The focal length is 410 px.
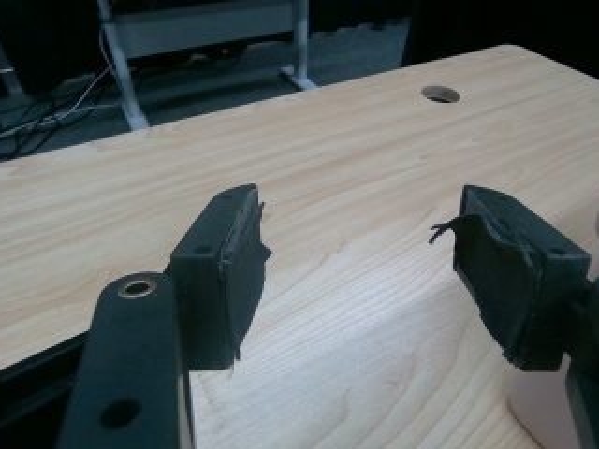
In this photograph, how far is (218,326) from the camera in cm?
8.2

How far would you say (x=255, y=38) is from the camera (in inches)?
82.49

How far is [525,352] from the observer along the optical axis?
7.9 cm

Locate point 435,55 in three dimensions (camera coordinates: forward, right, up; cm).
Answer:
(141.0, 48.4, 60.3)

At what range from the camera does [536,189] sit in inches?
14.71

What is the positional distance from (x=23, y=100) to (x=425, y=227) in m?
1.947

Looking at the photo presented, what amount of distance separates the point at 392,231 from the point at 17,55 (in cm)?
190.8

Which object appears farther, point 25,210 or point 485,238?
point 25,210

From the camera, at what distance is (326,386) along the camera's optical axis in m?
0.240

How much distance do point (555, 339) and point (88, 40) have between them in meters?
2.073

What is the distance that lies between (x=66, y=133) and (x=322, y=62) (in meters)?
1.187

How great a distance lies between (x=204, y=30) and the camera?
5.114 ft

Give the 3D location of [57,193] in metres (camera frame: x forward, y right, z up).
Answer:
(0.365, -0.208, 0.027)

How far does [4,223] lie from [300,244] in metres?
0.235

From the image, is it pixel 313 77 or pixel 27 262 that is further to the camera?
pixel 313 77

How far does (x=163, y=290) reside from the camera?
0.072 meters

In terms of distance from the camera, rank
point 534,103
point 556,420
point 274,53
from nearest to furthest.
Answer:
point 556,420 → point 534,103 → point 274,53

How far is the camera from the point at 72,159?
399mm

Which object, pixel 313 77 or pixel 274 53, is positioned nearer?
pixel 313 77

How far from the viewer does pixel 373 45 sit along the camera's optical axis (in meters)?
2.211

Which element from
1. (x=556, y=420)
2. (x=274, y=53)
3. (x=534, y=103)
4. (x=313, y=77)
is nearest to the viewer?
(x=556, y=420)

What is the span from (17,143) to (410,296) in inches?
66.48

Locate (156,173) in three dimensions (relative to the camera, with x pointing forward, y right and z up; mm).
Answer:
(386, -131, 48)
